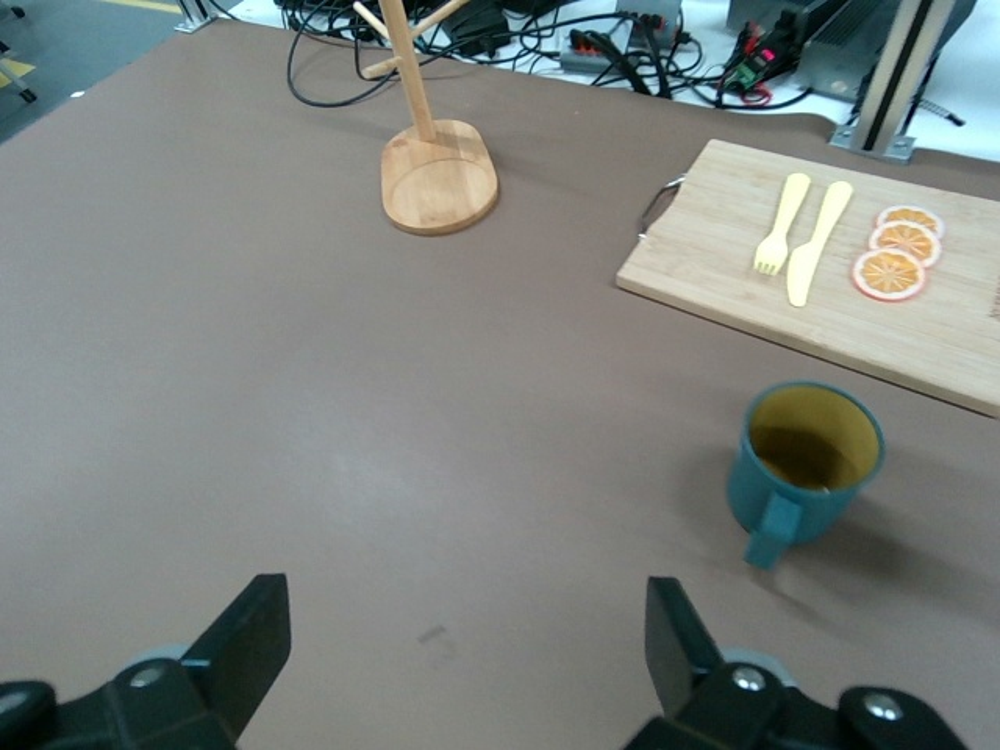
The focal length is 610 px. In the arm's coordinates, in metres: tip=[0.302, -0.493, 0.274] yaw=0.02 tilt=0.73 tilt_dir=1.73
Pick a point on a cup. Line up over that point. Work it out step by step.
Cup: at (805, 460)
Going straight down, the gripper lands at: (549, 730)
Error right in the image ≈ 0.203 m
Error up in the image ≈ 0.167 m
Image right, in the arm's axes = (cos(yaw), sin(yaw)) = (cos(0.02), sin(0.02)) = (1.000, 0.020)
Image up, in the arm's axes = (-sin(yaw), cos(yaw)) = (-0.020, 1.000)
Move = error right · image right + error up · image up = 0.203 · (1.000, 0.020) + 0.167 · (-0.020, 1.000) = (0.200, 0.171) m
Goal = tip + move = (0.302, -0.493) + (0.200, 0.171) = (0.502, -0.322) m
Distance to move = √(0.200² + 0.171²) = 0.263 m
Lined up to begin with (within 0.02 m)? 0.263 ≥ 0.02, so no
